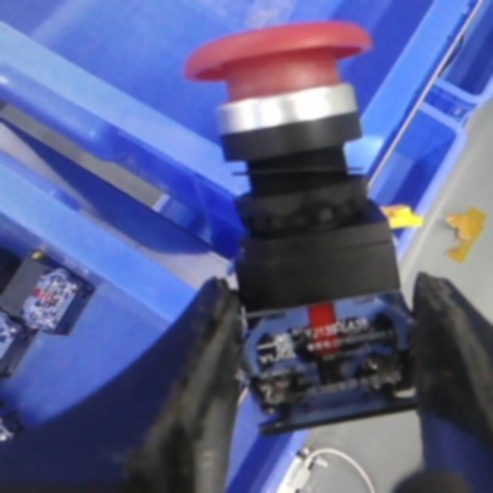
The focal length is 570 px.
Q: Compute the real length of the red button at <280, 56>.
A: 4 cm
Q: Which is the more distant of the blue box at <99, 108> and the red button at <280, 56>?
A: The blue box
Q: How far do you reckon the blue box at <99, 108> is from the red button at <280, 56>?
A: 16 cm
